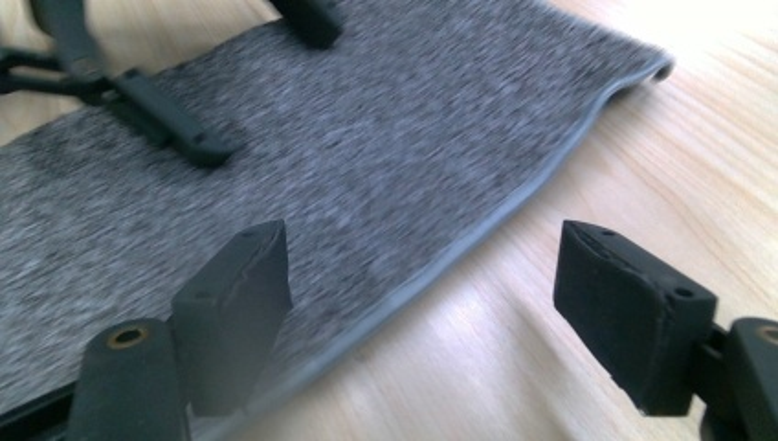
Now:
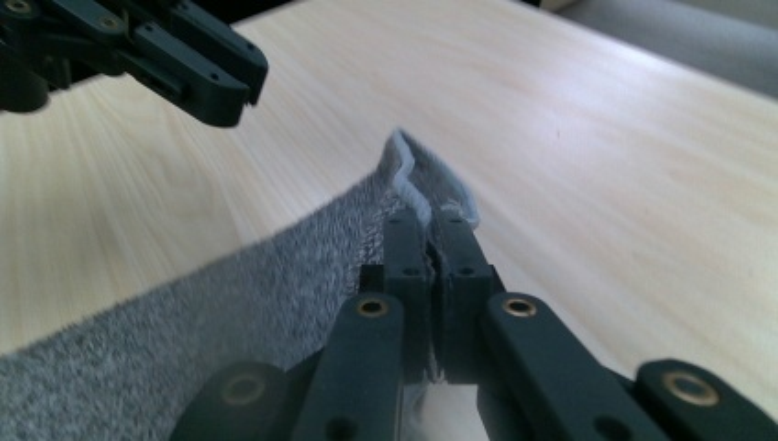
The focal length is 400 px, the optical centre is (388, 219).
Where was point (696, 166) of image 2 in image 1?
out of view
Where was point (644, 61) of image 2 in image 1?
out of view
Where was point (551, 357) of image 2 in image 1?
on the gripper
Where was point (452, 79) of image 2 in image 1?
out of view
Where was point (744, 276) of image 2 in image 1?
out of view
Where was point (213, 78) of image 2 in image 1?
moved
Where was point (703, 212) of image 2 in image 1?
out of view
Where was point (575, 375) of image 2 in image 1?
on the gripper
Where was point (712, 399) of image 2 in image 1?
on the gripper
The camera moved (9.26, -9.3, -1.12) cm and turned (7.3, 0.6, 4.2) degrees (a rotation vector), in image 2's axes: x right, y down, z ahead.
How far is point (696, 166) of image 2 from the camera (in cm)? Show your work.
Same point in image 1: out of view, so can't triangulate
Estimated depth ≈ 23.5 cm
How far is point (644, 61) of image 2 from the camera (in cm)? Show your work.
Same point in image 1: out of view, so can't triangulate
Estimated depth ≈ 30.6 cm
